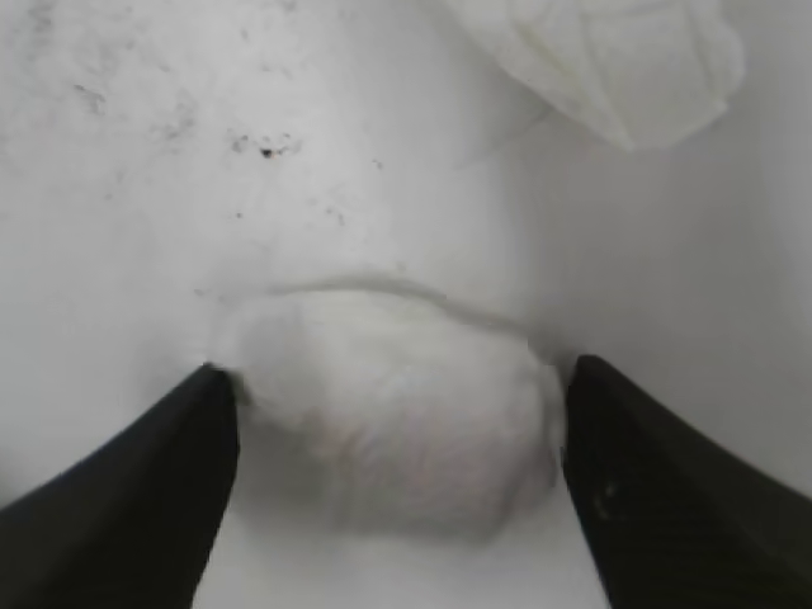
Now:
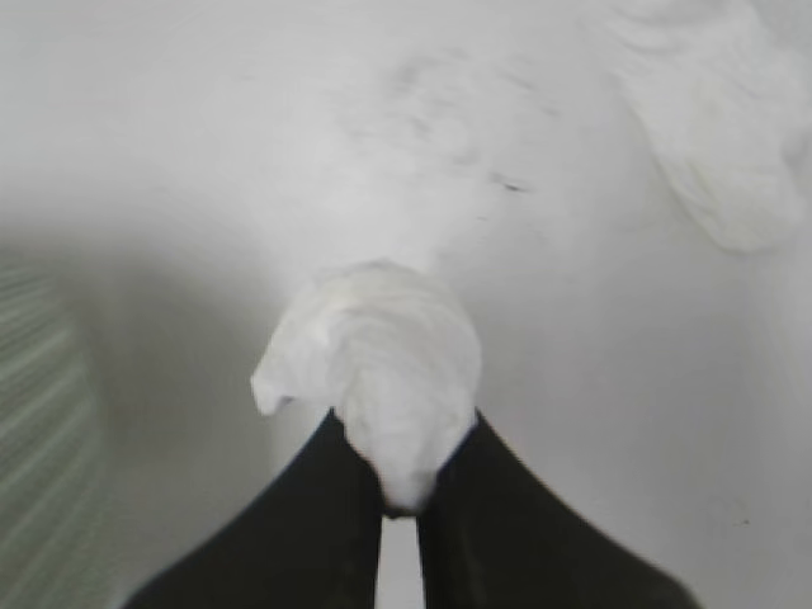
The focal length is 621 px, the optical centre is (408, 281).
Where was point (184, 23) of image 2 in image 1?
out of view
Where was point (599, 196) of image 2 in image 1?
[358, 124]
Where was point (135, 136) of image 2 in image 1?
out of view
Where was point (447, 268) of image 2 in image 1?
[171, 329]
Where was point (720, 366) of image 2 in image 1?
[652, 322]
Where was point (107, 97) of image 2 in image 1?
out of view
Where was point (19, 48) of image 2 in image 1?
out of view
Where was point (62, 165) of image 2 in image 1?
out of view
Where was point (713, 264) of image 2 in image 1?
[589, 170]
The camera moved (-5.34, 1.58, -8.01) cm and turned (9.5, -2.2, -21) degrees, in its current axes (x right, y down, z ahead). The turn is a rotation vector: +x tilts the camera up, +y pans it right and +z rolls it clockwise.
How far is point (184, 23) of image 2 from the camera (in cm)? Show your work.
Same point in image 1: out of view, so can't triangulate
Depth by eye ≈ 18.9 cm
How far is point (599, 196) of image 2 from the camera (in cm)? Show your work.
Same point in image 1: (358, 124)
Lens distortion: small
With the camera's turn undone = (358, 124) rotated by (-9.5, 2.2, 21) degrees = (422, 225)
Parallax in x = 422 - 599 = -177 px
Pixels from centre = 422 - 408 = 14 px
Depth = (focal length · move right - pixels from centre · move ahead) / parallax = (621 · (-5.34) - 14 · (-8.01)) / (-177) = (-3316.14 - (-112.14)) / (-177) = -3204 / (-177) = 18.1 cm
